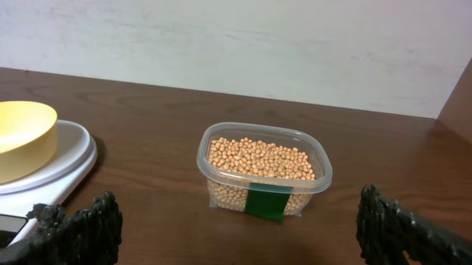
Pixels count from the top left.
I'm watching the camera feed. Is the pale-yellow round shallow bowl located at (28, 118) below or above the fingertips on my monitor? In the photo, the pale-yellow round shallow bowl located at (28, 118) is above the fingertips.
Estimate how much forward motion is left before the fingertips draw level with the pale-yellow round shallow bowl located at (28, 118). Roughly 206mm.
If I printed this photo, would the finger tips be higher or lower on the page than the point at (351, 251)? In the photo, the finger tips appear higher than the point at (351, 251).
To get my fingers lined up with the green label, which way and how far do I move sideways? Approximately 37mm to the right.
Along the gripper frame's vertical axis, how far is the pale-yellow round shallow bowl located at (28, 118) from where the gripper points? It's 38mm down.
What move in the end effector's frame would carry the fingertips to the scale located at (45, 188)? The gripper should go 210mm to the left, 95mm down and 139mm forward.
